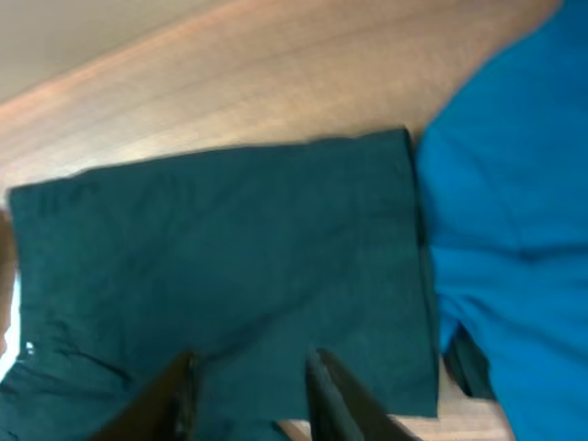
Operator: Is point 562,376 nearer the camera than point 223,99, or is it the reverse? Tell me briefly.
Robot: The nearer one is point 562,376.
Operator: What's the range from the camera to point 415,415? Tell me briefly.
Robot: Estimated at 347 mm.
Operator: distance camera point 235,148
Tell me briefly.
Robot: Somewhere near 441 mm.
Operator: Work out whether point 529,118 or point 26,316 is the more distant one. Tell me briefly.
Robot: I'd go with point 26,316.
